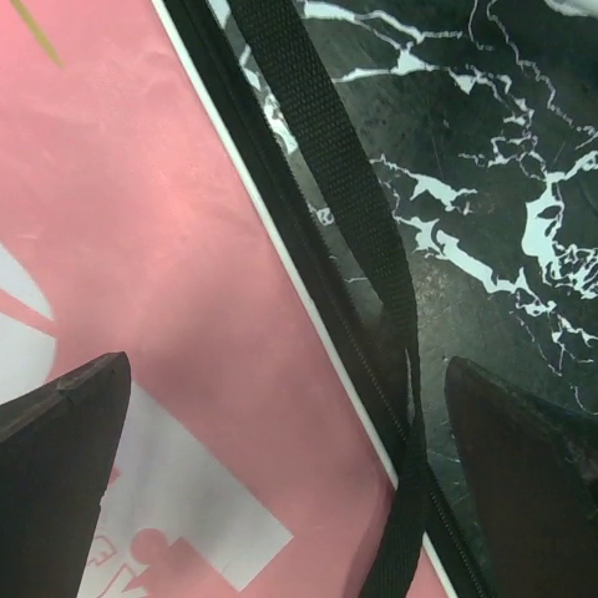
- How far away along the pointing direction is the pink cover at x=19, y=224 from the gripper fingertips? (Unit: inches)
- 1.5 inches more.
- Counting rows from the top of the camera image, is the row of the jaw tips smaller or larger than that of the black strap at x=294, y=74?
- The row number is larger for the jaw tips.
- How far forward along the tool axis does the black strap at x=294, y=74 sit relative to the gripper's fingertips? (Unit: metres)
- About 0.086 metres.
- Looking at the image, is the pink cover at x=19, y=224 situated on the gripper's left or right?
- I'm going with left.
